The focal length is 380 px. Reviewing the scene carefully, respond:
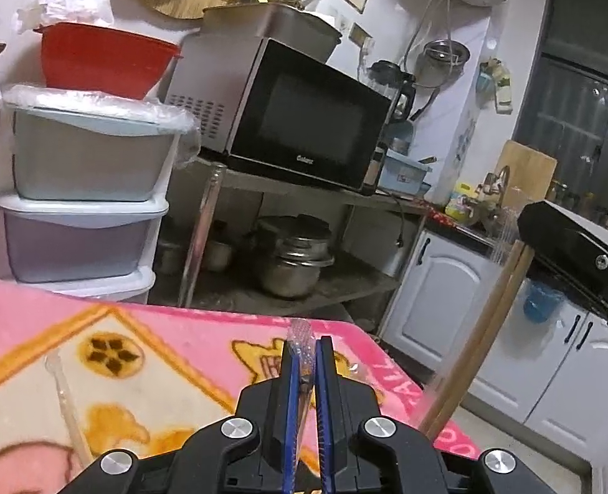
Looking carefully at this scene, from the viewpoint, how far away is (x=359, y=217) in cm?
188.0

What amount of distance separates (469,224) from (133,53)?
1.847 meters

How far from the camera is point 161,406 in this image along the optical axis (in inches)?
15.50

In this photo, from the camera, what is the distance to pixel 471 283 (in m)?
1.563

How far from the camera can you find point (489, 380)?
1518 millimetres

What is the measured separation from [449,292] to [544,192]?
0.851 m

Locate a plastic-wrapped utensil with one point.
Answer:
(301,340)

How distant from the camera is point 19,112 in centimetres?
44.2

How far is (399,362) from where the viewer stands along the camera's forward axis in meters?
1.787

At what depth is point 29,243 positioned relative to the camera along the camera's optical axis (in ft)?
1.791

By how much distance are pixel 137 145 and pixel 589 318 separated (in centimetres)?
165.5

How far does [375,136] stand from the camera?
3.136ft

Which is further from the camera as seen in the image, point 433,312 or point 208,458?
point 433,312

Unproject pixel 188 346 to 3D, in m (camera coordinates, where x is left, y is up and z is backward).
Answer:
(0.167, -0.142, -0.524)

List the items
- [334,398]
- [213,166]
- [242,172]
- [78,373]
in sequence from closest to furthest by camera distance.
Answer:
[334,398] → [78,373] → [213,166] → [242,172]

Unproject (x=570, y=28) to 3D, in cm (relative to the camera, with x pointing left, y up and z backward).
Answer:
(-171.3, 142.7, -172.7)

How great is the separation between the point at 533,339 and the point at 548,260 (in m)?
1.586

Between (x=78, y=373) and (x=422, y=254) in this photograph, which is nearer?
(x=78, y=373)
